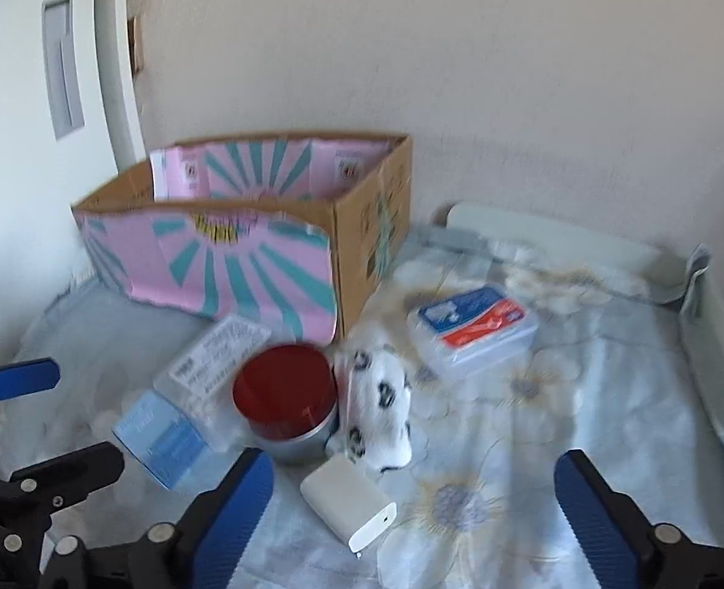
Please report the distance between the lens and the cloth-covered table @ column 533, row 546. I need it in centimeters. Answer in a sentence. -> It's about 13.8 cm away.
Is the camera closer to the white charger @ column 349, row 503 than to the spotted white pouch @ column 380, row 407? -> Yes.
Depth reading at pixel column 423, row 470, in centimeters? Answer in a sentence. -> The depth is 18.2 cm.
I'd like the distance from the camera to pixel column 300, row 167. I need it in centimeters. Tell me briefly. -> Approximately 37.2 cm.
Which is closer to the camera if you compare pixel column 213, row 135 and pixel column 471, row 463? Answer in a sentence. -> Pixel column 471, row 463 is closer.
What is the depth value of pixel column 619, row 512, in centimeters? Tell me briefly. -> Maybe 5.8 cm.
